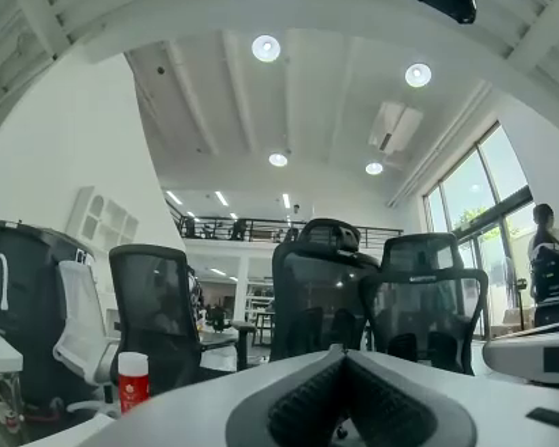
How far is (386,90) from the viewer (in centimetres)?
362.8

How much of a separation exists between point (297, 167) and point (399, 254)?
18.947 feet

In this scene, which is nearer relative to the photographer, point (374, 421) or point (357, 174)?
point (374, 421)

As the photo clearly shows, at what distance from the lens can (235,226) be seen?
20.239ft

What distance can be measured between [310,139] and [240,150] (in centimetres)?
231.2

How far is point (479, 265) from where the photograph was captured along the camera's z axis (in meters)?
2.809

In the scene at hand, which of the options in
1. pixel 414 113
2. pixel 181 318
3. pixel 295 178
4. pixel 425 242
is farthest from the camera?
pixel 295 178

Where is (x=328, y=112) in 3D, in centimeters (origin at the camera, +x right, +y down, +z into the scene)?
(106.6, -276.7, 470.9)

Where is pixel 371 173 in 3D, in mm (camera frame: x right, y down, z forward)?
(2510, -1477, 5313)

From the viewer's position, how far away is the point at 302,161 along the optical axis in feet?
20.301

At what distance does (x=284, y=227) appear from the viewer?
233.35 inches

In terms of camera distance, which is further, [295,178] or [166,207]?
[295,178]

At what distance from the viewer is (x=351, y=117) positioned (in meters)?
4.535

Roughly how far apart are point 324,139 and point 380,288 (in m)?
5.433

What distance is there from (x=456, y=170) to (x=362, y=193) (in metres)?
2.704

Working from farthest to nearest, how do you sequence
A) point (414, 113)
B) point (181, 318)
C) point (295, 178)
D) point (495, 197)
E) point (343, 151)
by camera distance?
point (295, 178)
point (343, 151)
point (414, 113)
point (495, 197)
point (181, 318)

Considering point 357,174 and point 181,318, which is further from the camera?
point 357,174

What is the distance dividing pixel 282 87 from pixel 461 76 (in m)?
3.904

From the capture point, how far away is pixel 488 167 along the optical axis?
8.823ft

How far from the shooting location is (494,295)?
7.571 ft

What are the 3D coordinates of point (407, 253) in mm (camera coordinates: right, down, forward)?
(461, 105, 645)

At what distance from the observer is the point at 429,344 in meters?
0.603

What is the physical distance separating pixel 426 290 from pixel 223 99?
6096 mm
